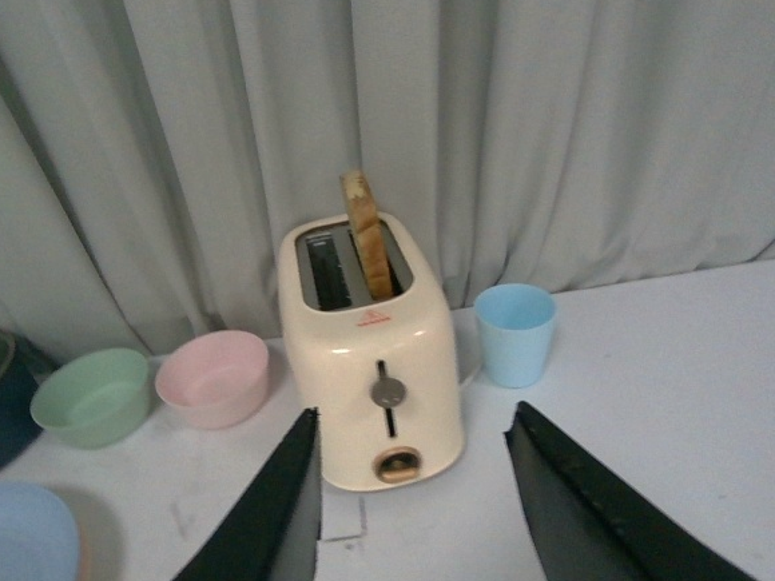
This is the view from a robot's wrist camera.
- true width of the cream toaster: 121mm
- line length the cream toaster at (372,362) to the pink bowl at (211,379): 277mm
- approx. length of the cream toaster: 250mm
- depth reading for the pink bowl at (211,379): 589mm
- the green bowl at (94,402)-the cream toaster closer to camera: the cream toaster
